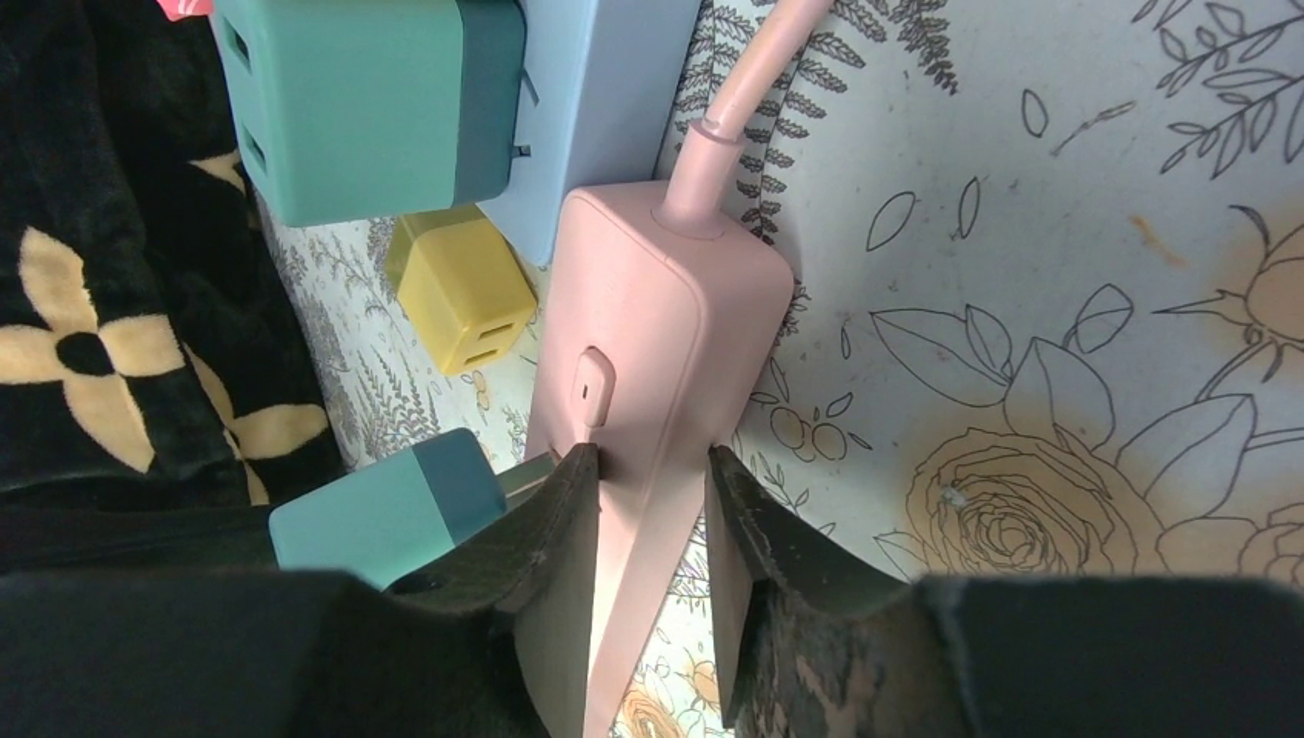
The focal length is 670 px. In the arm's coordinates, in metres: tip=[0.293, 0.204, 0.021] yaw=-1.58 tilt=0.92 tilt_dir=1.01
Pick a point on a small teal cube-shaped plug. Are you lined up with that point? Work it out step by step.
Small teal cube-shaped plug: pixel (372, 83)
Going straight down, the gripper lands at: (654, 458)
Error right in the picture ≈ -0.024 m
Error up in the picture ≈ 0.079 m
Picture right, in the arm's axes = (cos(yaw), sin(yaw)) = (cos(-1.58), sin(-1.58)) = (-0.009, -1.000)
Picture up, in the arm's axes = (-sin(yaw), cos(yaw)) = (1.000, -0.009)
Move = error right · picture right + error up · picture up = -0.024 · (-0.009, -1.000) + 0.079 · (1.000, -0.009) = (0.079, 0.023) m
Goal = tip + move = (0.293, 0.204) + (0.079, 0.023) = (0.372, 0.227) m
Distance to move = √(0.079² + 0.023²) = 0.082 m
Lined up (within 0.02 m)? 0.082 ≥ 0.02, so no
